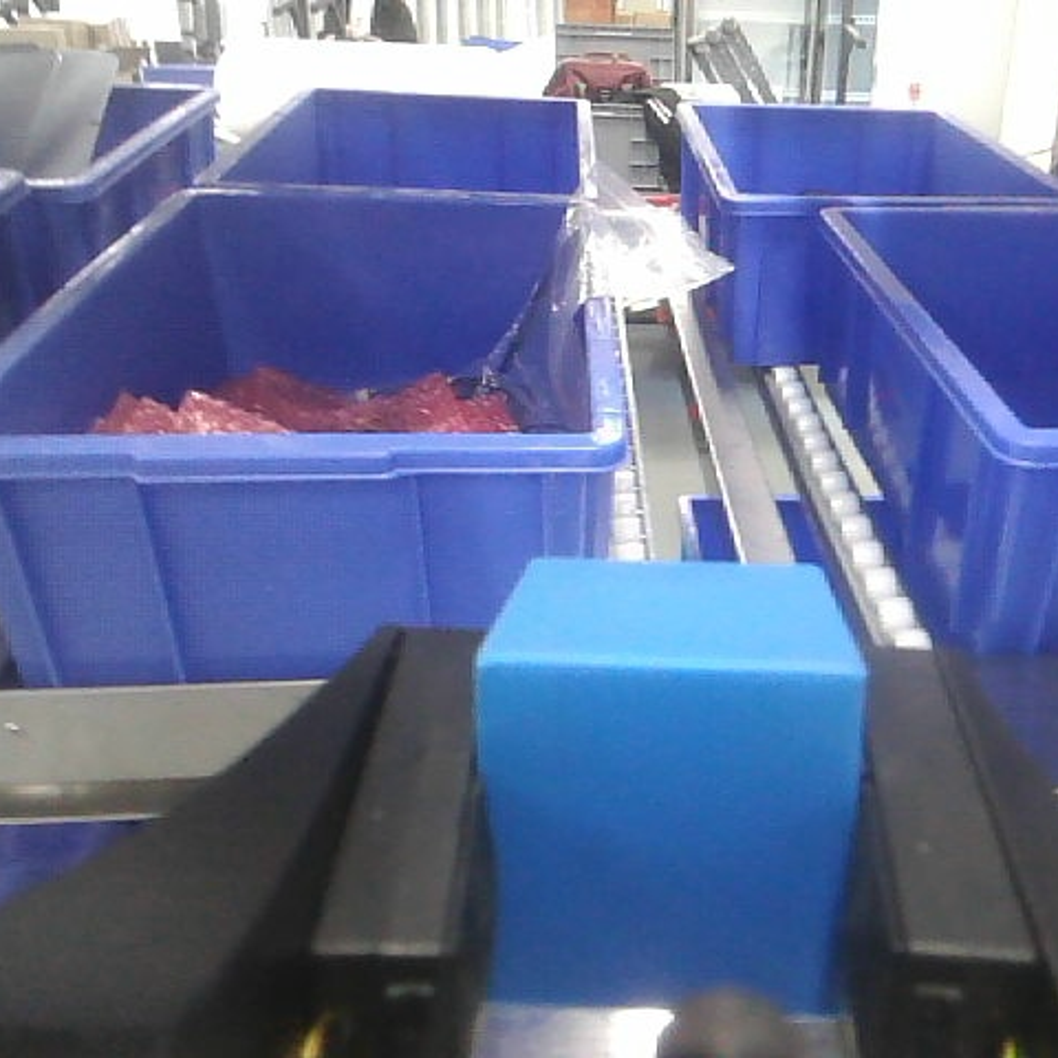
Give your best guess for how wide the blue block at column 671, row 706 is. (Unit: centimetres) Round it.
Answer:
About 3 centimetres
